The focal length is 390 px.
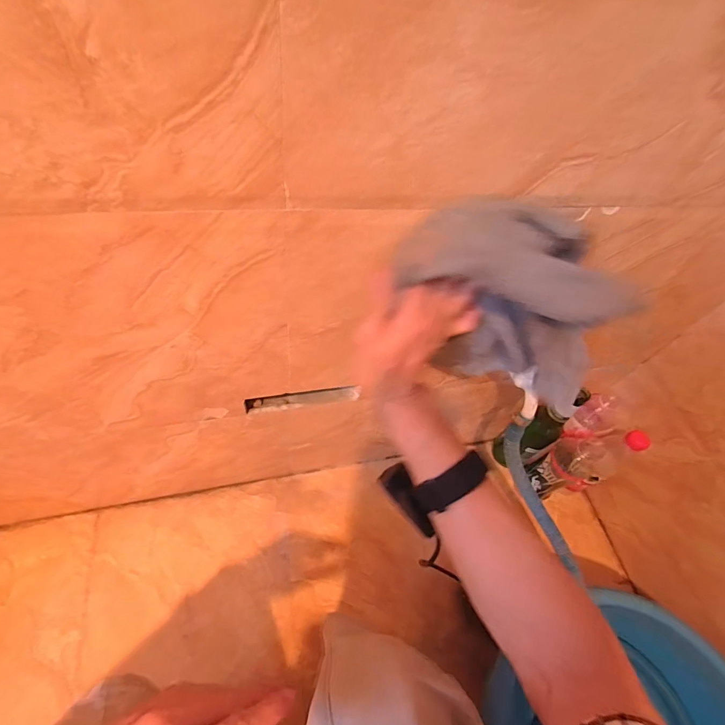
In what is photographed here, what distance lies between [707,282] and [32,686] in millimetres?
1055

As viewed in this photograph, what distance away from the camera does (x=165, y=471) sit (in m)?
0.592

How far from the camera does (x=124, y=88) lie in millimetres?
180

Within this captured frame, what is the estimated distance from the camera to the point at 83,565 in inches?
24.35

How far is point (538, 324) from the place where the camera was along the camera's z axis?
0.345 metres

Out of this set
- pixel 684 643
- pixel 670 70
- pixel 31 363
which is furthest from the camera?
pixel 684 643

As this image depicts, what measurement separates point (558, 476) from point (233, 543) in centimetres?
58.3

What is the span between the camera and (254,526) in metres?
0.682

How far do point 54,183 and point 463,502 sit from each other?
1.157ft

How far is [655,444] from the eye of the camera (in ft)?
2.244

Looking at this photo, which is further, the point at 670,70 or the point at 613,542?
the point at 613,542

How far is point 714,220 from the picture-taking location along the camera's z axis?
0.376 metres

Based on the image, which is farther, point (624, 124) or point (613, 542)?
point (613, 542)

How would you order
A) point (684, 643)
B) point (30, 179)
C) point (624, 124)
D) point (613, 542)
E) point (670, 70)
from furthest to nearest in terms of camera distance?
point (613, 542) → point (684, 643) → point (624, 124) → point (670, 70) → point (30, 179)

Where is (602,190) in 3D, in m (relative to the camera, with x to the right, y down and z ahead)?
(0.190, -0.136, 0.305)

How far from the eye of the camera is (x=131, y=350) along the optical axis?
339mm

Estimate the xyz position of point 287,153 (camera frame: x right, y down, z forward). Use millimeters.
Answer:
(-44, -122, 225)

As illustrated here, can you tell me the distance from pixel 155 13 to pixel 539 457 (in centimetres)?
79.9

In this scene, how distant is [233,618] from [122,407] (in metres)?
0.408

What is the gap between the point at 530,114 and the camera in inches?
9.26

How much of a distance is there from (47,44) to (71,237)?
0.105 meters

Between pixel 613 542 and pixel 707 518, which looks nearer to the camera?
pixel 707 518

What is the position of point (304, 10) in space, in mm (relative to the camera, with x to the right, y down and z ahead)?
(-26, -157, 171)
